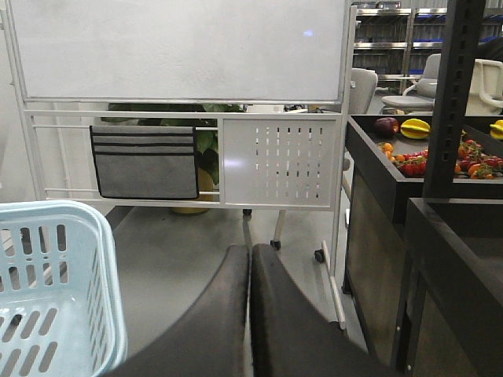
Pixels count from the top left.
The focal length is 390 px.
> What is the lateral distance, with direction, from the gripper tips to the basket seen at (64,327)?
Roughly 19.6cm to the left.
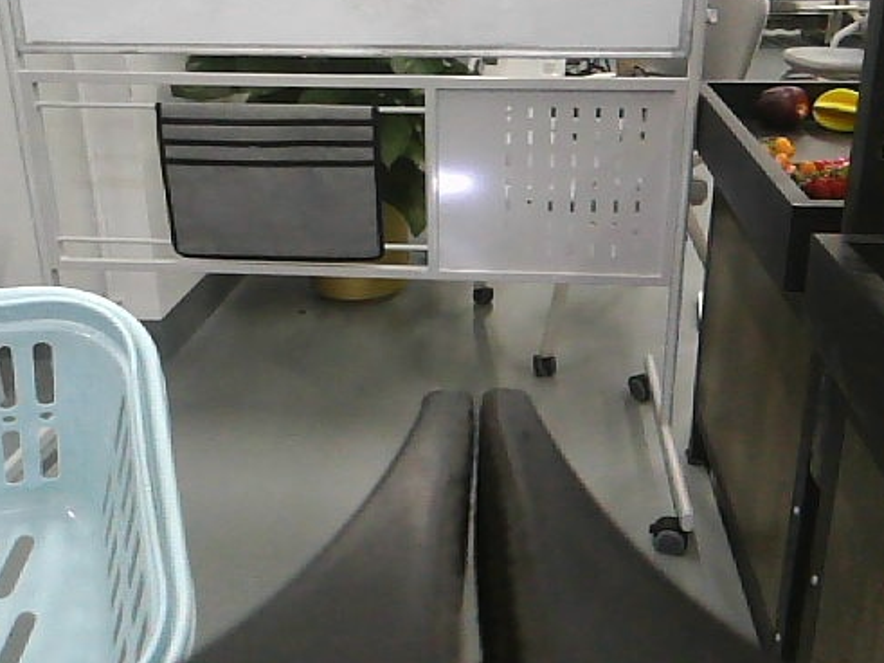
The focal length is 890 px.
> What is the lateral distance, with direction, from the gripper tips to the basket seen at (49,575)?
Roughly 19.4cm to the left.
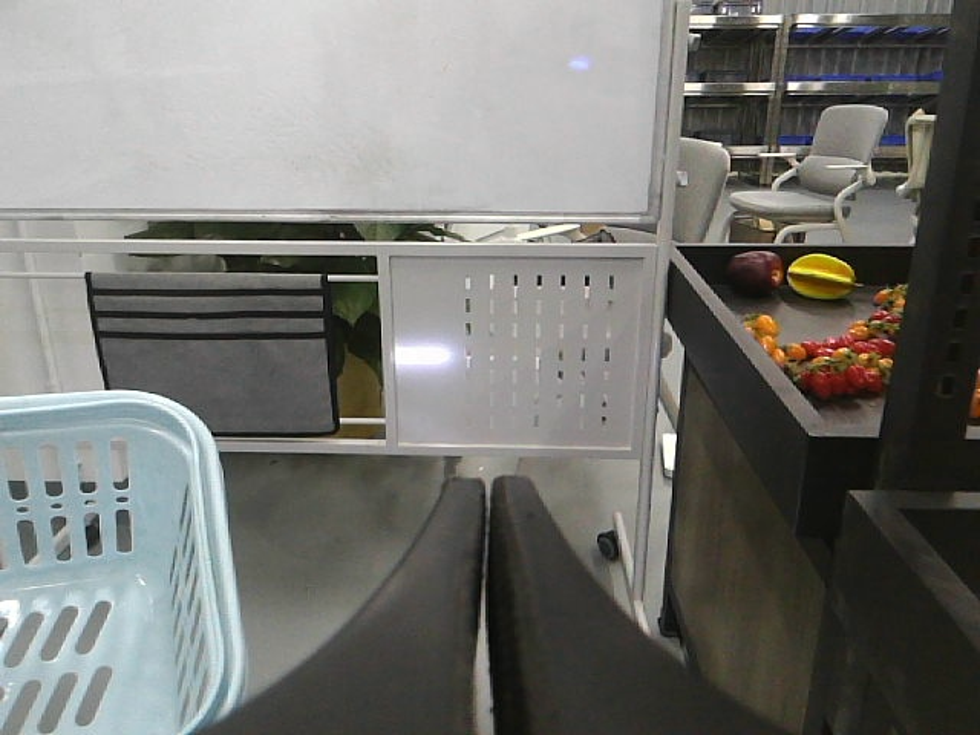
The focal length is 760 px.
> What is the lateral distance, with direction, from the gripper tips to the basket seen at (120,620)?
Roughly 21.0cm to the left.
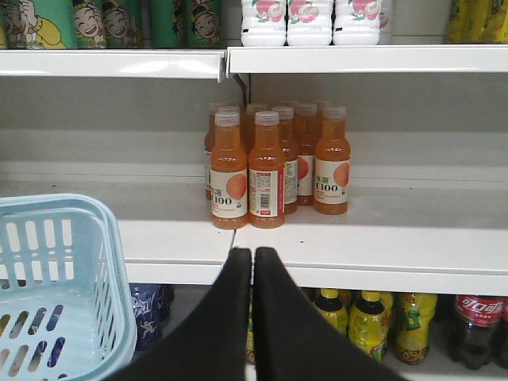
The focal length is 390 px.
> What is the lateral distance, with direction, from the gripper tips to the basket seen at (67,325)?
Roughly 19.0cm to the left.
